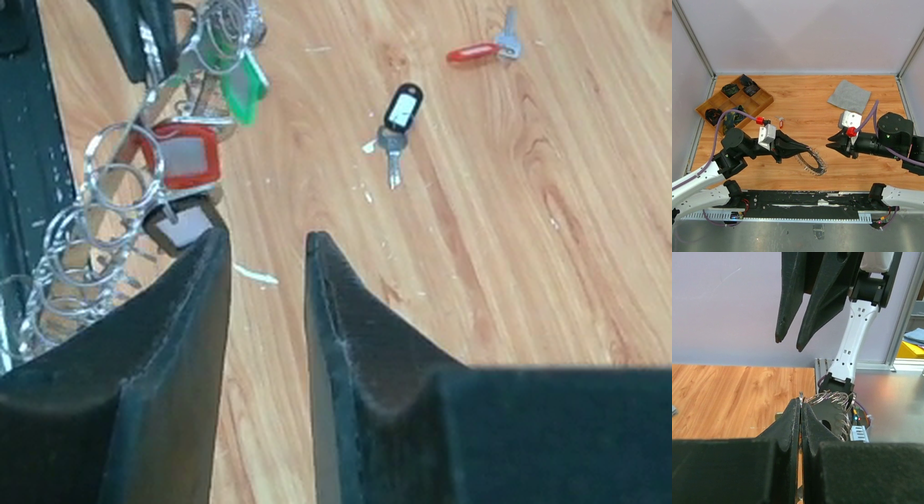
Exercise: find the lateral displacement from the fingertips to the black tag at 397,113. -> Right: 88 millimetres.
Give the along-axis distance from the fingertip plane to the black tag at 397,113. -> Approx. 316 millimetres.
